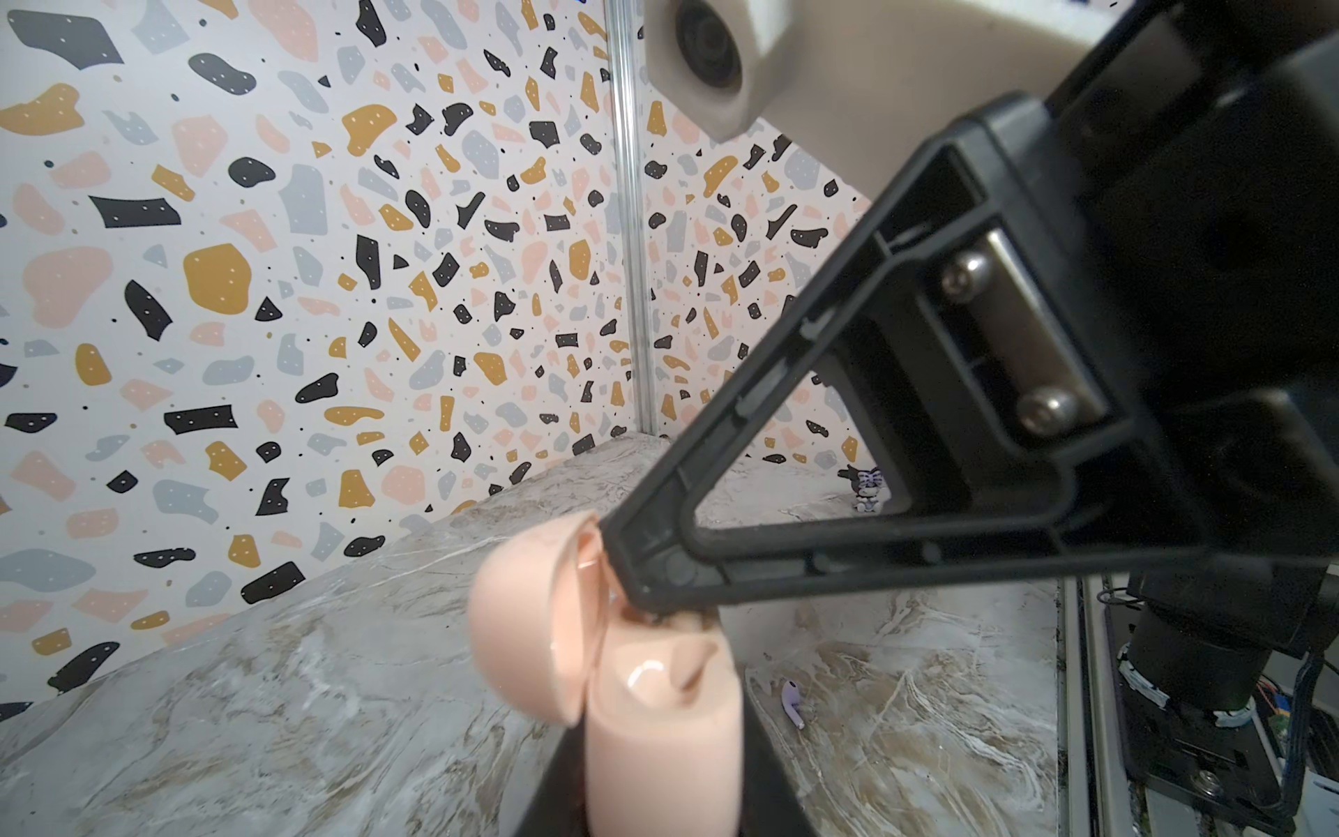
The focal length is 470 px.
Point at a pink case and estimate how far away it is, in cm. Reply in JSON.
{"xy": [551, 568], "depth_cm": 6.8}
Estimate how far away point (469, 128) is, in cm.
65.5
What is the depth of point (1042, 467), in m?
0.067
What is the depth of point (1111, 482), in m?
0.066
